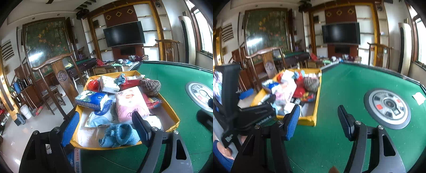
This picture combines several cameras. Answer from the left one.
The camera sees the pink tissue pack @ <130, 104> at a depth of 14.3 cm.
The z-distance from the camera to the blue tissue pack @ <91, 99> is 19.3 cm.
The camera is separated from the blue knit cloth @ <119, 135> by 9.9 cm.
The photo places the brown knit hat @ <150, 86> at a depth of 18.1 cm.
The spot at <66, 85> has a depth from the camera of 65.5 cm.
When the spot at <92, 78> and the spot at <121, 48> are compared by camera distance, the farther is the spot at <121, 48>.
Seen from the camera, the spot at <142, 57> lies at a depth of 204.7 cm.
